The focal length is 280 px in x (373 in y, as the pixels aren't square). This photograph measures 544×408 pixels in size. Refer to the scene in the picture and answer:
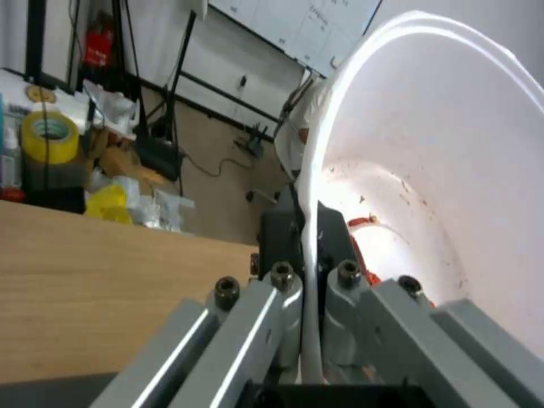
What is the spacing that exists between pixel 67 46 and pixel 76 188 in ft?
2.98

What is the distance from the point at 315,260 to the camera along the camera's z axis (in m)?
0.11

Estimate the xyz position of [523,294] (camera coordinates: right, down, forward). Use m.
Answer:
(0.191, 0.051, 0.206)

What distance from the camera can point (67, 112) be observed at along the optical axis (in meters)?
0.95

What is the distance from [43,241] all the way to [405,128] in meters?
0.61

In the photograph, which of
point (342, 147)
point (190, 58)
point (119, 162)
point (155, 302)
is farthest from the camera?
point (190, 58)

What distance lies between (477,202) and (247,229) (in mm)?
2051

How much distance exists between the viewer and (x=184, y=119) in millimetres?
2700

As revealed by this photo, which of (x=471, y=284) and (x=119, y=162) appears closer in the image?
(x=471, y=284)

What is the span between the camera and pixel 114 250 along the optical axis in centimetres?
57.0

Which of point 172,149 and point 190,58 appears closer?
point 172,149

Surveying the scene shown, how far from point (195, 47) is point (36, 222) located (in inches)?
93.09

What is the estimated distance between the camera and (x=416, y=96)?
21.2 cm

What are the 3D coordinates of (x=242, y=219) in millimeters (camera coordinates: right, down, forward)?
(-245, 85, 2282)

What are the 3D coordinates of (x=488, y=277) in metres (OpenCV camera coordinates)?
(0.179, 0.045, 0.224)

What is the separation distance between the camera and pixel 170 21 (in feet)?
7.87

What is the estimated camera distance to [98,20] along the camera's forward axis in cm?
218.1

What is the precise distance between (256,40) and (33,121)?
7.520 feet

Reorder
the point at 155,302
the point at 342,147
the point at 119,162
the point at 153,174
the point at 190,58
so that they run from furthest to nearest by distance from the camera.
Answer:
the point at 190,58 → the point at 153,174 → the point at 119,162 → the point at 155,302 → the point at 342,147

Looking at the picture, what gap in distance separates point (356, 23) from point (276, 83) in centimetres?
92.0

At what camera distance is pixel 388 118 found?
22.0 cm

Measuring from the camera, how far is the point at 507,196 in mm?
216

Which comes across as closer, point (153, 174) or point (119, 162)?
point (119, 162)
